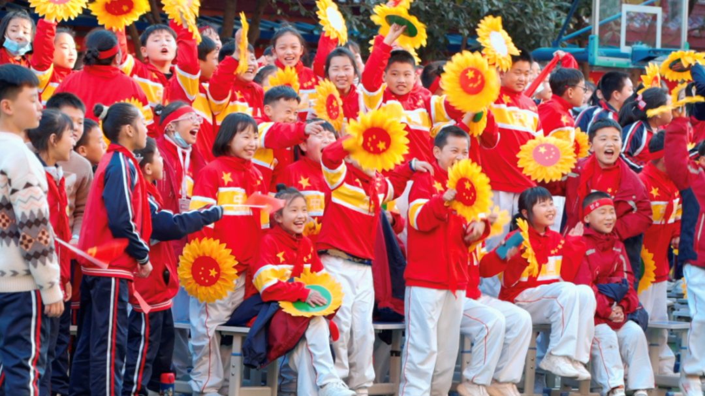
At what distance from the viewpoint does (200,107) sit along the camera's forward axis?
15984 mm

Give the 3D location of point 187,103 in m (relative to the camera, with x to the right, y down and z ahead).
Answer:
(-1.15, -0.66, 15.70)

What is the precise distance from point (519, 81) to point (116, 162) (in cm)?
570

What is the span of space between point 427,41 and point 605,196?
1230cm

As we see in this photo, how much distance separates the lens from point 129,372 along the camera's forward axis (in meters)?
12.5

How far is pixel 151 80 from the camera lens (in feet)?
55.9

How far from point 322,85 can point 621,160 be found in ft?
9.42

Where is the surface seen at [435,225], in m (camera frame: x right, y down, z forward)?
(0.52, 0.17, 13.93)

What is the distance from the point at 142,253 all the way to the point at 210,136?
13.6 feet

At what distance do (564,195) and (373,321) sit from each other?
329cm

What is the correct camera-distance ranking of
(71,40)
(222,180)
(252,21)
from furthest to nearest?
(252,21) > (71,40) > (222,180)

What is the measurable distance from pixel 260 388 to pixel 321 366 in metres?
0.55

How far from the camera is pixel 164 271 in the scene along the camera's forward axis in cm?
1303

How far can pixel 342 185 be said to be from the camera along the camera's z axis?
14086mm

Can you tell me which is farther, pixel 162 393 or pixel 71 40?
pixel 71 40

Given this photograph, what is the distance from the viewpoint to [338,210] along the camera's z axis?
14.1 m

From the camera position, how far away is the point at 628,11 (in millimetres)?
27859

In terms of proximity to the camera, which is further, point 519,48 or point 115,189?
point 519,48

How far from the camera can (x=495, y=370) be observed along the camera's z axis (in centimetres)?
1475

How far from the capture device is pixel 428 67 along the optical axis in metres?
19.1

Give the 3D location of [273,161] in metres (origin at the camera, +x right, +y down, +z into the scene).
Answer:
(-0.54, -0.25, 15.46)

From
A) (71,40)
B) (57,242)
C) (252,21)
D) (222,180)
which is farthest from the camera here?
(252,21)
